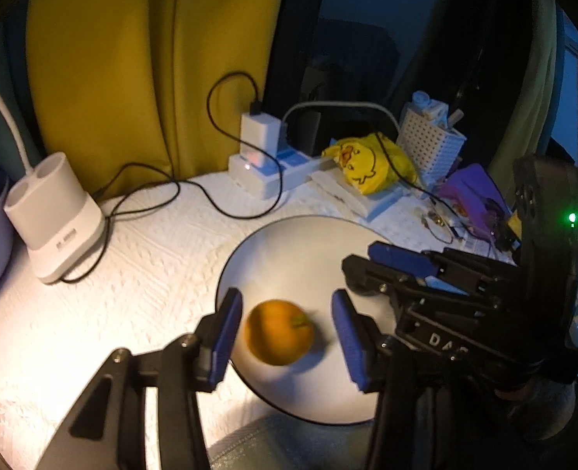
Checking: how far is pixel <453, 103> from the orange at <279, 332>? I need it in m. Around 0.985 meters, point to point.
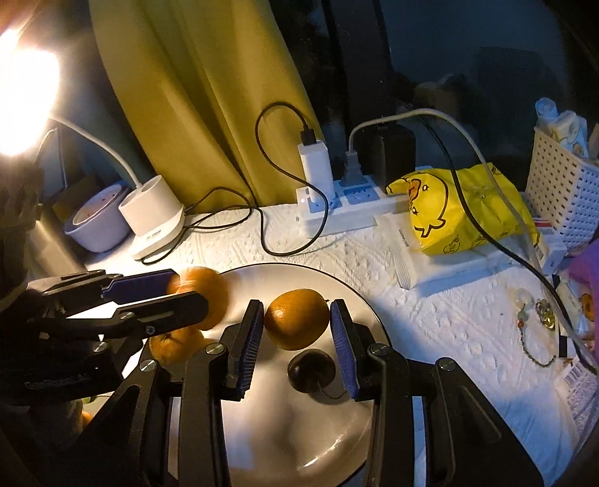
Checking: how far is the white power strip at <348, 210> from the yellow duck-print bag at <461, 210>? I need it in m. Around 0.115 meters, point to point.
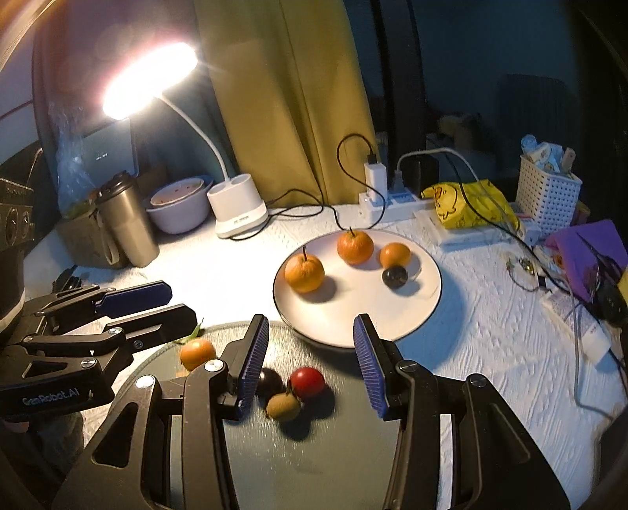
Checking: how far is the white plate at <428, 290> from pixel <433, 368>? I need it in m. Around 0.085 meters, point to point.
